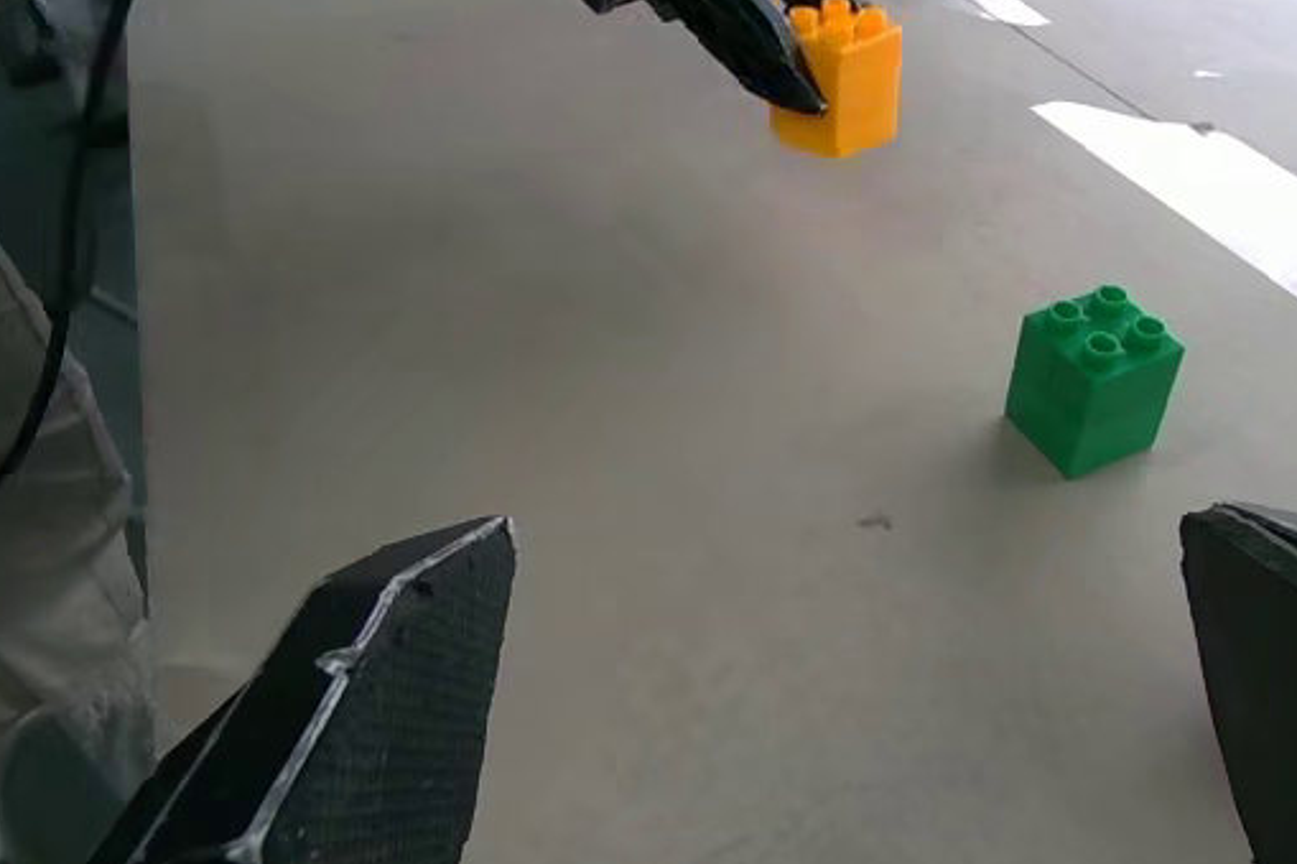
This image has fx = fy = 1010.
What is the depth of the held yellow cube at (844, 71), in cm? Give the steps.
Physical span: about 4.9 cm
Edges: (827, 155), (857, 8)
Apparent span = sqrt((857 - 827)^2 + (155 - 8)^2) = 150 px
Distance = focal length * physical span / apparent span = 1010 * 4.9 / 150 = 33.0 cm
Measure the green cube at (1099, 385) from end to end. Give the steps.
Physical span: about 5.0 cm
Edges: (1028, 314), (1153, 438)
Apparent span = sqrt((1153 - 1028)^2 + (438 - 314)^2) = 176 px
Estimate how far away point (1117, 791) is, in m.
0.212
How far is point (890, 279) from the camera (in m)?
0.341
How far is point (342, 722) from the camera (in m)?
0.065
